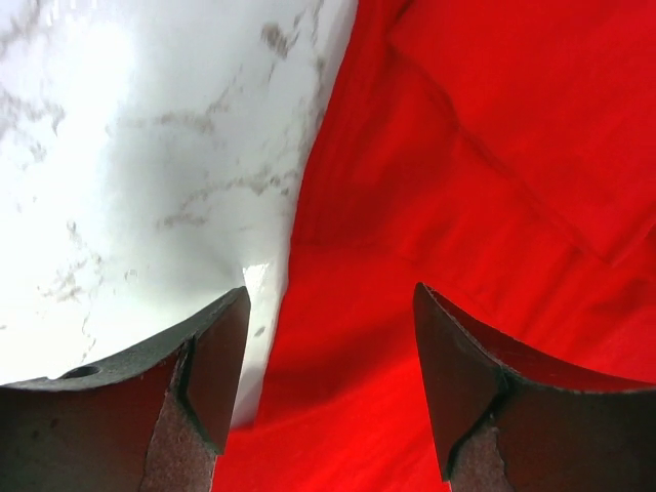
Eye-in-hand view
From the camera's viewpoint, the farther of the spot at (295, 442) and the spot at (208, 361) is the spot at (295, 442).
Looking at the spot at (633, 243) and the spot at (67, 144), what sits nearer the lens is the spot at (67, 144).
For the spot at (81, 15) versus the spot at (316, 236), the deeper object is the spot at (316, 236).
The picture puts the spot at (88, 372) at a depth of 0.074 metres.
Measured point to point, the spot at (295, 442) and the spot at (67, 144) are 0.163 metres apart.
